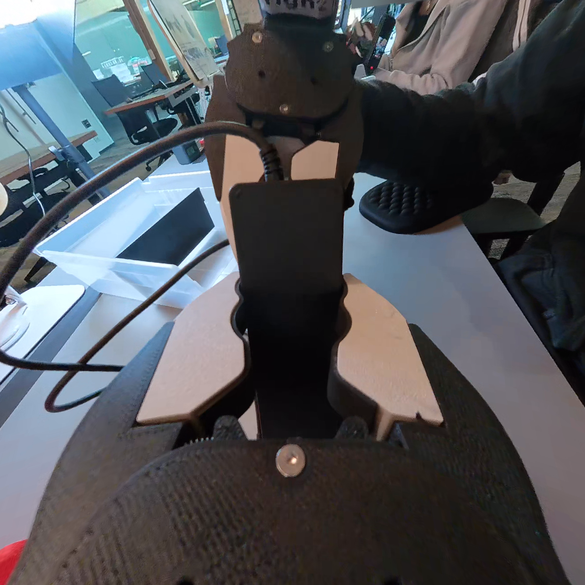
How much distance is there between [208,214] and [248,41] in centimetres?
33.3

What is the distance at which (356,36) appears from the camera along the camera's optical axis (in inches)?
26.98

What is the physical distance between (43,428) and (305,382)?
0.33m

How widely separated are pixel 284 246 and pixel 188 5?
7.61 metres

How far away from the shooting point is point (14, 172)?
1307 millimetres

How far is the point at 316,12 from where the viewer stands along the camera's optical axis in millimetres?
128

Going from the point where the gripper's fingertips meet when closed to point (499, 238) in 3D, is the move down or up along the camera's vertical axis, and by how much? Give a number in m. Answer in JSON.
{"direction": "up", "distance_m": 0.075}

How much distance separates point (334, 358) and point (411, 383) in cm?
2.3

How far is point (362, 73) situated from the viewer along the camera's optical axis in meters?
0.73

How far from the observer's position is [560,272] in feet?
0.73

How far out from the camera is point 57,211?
0.335 feet

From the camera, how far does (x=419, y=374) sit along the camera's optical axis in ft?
0.24

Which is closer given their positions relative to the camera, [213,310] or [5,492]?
[213,310]

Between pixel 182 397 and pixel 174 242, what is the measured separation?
1.229 ft

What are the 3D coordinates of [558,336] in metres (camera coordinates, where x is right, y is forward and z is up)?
(0.221, 0.204, -0.037)

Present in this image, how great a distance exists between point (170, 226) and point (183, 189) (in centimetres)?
9.9

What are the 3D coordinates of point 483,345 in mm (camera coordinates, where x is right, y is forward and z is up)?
(172, 221, -48)

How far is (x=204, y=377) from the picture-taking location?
0.07 m

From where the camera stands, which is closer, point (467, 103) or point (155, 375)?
point (155, 375)

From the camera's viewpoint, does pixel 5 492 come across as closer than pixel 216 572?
No

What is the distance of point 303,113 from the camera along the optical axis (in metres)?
0.14

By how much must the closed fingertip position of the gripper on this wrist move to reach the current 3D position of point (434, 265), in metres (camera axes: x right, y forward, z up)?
(0.170, 0.149, 0.023)

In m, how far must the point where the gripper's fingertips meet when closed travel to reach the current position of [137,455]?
0.11

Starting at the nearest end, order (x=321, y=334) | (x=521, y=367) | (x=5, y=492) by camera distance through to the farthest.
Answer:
(x=321, y=334)
(x=521, y=367)
(x=5, y=492)

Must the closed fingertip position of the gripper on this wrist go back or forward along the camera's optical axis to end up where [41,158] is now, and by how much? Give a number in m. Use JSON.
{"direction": "forward", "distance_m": 1.284}

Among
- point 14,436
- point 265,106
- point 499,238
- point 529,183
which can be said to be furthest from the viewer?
point 529,183

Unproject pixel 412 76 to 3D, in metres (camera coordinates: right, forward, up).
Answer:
(0.388, 0.794, 0.697)
